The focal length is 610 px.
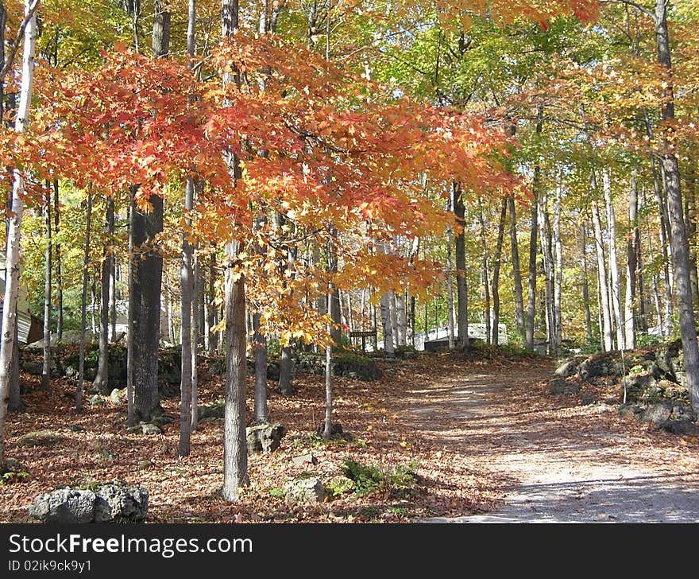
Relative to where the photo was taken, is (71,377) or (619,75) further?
(71,377)

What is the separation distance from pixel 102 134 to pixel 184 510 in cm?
427

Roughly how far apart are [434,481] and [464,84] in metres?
14.0

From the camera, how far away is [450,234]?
83.1ft

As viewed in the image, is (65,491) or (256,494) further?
(256,494)

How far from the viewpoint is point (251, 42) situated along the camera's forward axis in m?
6.57

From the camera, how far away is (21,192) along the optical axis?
6.72m

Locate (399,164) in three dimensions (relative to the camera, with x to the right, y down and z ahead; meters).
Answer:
(0.50, -1.27, 6.17)

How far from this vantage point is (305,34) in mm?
13273

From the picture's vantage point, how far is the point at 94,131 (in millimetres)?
6523

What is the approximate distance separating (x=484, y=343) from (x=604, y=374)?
33.1ft

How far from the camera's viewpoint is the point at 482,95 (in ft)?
62.6

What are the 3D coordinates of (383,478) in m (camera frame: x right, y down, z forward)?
(0.44, 2.45, 7.88)

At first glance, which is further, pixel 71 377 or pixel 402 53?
pixel 402 53

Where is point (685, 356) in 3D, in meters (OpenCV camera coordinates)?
(6.76, 1.35, 12.22)

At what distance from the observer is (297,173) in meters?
5.70

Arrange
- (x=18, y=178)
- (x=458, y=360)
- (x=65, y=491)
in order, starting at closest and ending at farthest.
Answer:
(x=65, y=491) → (x=18, y=178) → (x=458, y=360)

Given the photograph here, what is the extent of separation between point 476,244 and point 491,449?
62.9 ft

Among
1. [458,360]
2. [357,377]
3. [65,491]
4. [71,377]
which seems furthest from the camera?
[458,360]

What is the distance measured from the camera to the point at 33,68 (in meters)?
7.59

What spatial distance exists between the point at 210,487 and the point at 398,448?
149 inches

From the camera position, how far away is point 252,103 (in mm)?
5941
